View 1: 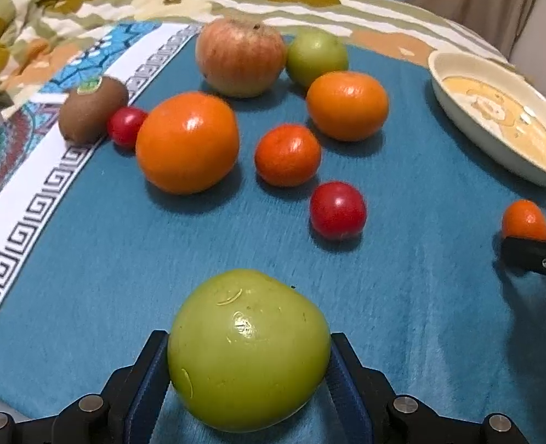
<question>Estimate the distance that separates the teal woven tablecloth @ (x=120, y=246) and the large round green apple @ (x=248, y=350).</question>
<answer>12.0 centimetres</answer>
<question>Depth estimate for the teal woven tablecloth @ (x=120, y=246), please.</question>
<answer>17.5 centimetres</answer>
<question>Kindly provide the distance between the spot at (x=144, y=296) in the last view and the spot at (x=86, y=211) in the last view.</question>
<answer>7.5 centimetres</answer>
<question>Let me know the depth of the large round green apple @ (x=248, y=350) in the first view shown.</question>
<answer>8.8 centimetres</answer>
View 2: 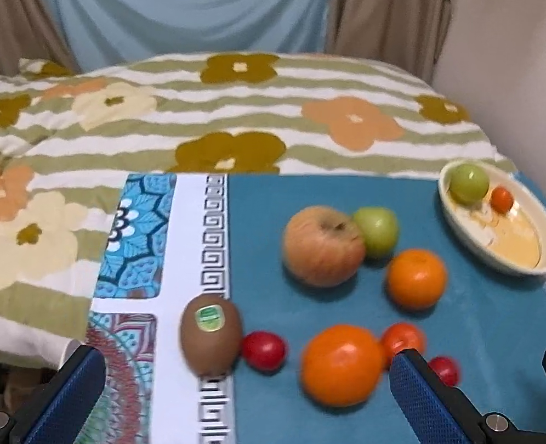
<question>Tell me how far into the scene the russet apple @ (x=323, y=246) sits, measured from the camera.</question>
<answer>26.6 centimetres</answer>
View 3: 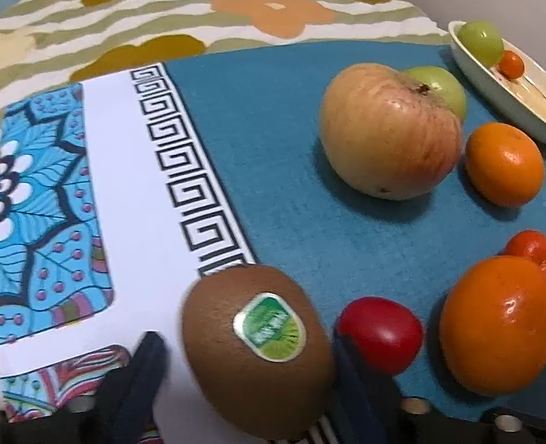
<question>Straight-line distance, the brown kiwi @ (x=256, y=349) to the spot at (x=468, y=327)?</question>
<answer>8.2 centimetres</answer>
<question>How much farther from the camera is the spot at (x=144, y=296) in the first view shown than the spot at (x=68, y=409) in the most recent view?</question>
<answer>9.8 centimetres</answer>
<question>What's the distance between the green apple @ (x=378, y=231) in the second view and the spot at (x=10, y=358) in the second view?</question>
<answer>63.7 centimetres</answer>
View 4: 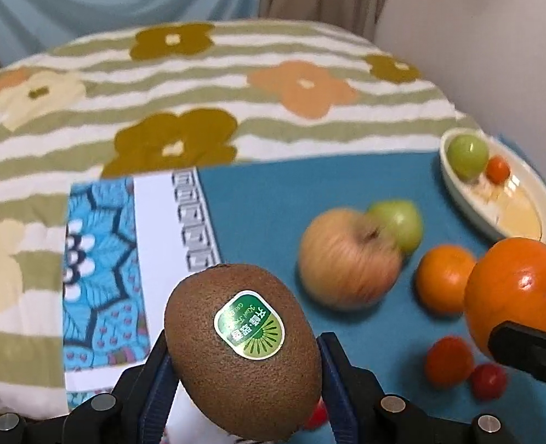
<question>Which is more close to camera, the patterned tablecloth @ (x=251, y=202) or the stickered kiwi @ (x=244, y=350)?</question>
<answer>The stickered kiwi</answer>
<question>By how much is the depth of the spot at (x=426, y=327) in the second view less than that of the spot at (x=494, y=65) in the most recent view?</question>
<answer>56.7 centimetres</answer>
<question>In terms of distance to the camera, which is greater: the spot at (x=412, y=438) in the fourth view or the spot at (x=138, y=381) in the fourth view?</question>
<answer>The spot at (x=138, y=381) in the fourth view</answer>
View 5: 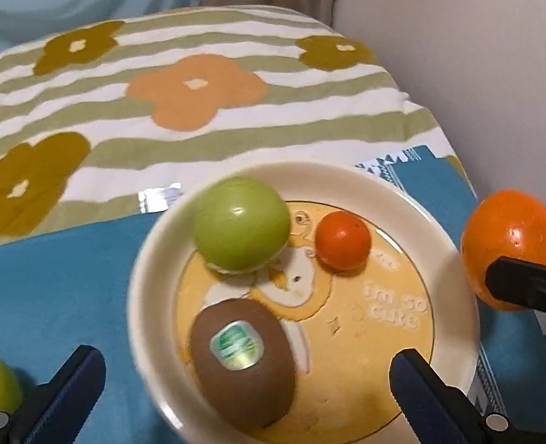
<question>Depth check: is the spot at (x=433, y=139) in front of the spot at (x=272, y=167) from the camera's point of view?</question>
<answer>Nope</answer>
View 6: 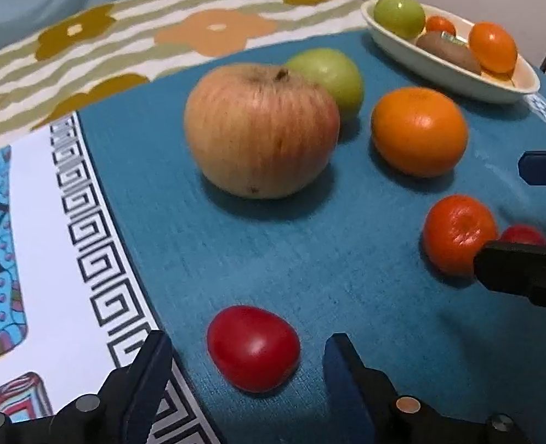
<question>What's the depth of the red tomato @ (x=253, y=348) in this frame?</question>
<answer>10.9 centimetres</answer>
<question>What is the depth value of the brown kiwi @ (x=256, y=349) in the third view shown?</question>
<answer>9.4 centimetres</answer>
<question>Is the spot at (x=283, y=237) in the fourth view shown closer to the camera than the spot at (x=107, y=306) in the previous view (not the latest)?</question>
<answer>Nope</answer>
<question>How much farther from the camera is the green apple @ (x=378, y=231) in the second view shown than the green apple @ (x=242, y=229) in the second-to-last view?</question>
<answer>13.0 centimetres</answer>
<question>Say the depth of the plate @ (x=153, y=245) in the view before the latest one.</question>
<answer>17.8 centimetres</answer>
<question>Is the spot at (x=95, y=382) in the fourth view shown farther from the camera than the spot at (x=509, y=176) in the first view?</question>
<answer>Nope</answer>
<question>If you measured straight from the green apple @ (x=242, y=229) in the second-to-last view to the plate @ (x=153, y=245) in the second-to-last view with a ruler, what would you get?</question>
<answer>5.0 centimetres</answer>
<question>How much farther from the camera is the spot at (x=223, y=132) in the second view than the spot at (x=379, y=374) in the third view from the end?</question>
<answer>59.5 centimetres</answer>
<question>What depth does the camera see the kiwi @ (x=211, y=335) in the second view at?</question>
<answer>23.0 centimetres</answer>
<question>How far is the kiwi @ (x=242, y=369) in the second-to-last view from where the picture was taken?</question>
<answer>13.5 centimetres</answer>
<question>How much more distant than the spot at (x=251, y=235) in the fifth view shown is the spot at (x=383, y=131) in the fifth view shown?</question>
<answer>42.3 centimetres</answer>
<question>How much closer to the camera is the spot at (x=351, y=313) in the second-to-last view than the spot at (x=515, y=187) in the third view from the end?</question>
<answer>19.2 centimetres</answer>
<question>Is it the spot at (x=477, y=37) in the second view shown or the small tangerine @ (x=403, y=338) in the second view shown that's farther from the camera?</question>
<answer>The spot at (x=477, y=37) in the second view shown</answer>
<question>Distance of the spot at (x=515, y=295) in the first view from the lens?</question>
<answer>17.3 centimetres</answer>
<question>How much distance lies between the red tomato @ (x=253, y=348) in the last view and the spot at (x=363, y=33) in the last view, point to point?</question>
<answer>34.8 centimetres</answer>
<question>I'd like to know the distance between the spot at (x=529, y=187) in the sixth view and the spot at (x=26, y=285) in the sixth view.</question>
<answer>33.0 centimetres</answer>
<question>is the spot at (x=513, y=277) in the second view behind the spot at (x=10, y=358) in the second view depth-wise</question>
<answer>Nope</answer>
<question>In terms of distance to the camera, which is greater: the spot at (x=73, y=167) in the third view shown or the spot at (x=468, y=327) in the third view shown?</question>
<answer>The spot at (x=73, y=167) in the third view shown</answer>
